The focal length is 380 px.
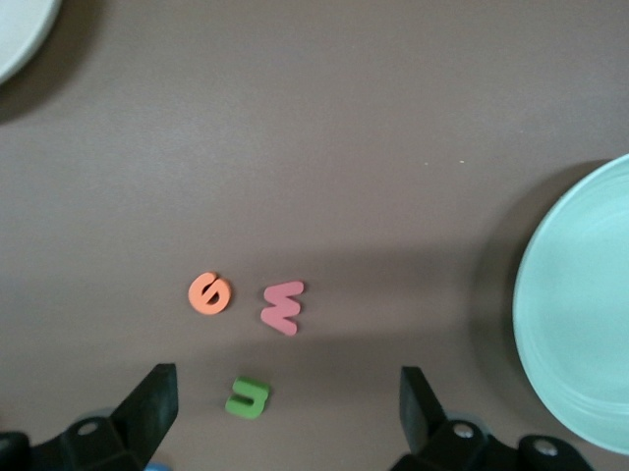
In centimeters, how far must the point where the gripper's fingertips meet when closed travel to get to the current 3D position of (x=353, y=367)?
10.4

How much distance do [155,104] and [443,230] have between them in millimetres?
202

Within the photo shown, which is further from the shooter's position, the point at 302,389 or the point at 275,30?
the point at 302,389

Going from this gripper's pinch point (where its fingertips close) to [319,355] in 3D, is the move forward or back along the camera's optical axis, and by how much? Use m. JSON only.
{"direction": "forward", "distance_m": 0.092}

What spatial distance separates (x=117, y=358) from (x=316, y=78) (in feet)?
0.742

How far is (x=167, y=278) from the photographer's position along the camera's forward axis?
0.816 ft

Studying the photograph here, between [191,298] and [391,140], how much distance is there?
16.5cm

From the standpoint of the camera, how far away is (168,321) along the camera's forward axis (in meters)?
0.251

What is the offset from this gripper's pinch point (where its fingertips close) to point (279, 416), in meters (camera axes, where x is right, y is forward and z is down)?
(-0.015, 0.095, 0.063)

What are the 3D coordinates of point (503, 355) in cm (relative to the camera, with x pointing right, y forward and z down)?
(12.8, 25.9, 8.1)

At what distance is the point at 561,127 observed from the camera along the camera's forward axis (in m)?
0.247

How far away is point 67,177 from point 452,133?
24.9 centimetres

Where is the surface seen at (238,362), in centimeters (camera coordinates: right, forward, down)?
(-5.3, 25.5, 8.4)

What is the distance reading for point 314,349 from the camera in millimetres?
256

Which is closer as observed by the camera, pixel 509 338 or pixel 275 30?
pixel 275 30

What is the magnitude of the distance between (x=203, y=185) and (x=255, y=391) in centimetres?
13.9

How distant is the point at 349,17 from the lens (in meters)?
0.238

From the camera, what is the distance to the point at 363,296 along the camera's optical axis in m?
0.253

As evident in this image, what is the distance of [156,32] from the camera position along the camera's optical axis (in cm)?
23.5

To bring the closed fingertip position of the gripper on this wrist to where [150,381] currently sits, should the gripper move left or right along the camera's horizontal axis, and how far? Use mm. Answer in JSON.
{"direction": "left", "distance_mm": 46}

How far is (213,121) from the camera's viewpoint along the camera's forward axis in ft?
0.791

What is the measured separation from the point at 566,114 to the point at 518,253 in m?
0.096

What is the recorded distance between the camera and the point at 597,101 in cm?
24.6

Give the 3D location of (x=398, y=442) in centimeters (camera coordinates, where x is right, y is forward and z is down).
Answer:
(5.7, 26.3, 14.3)
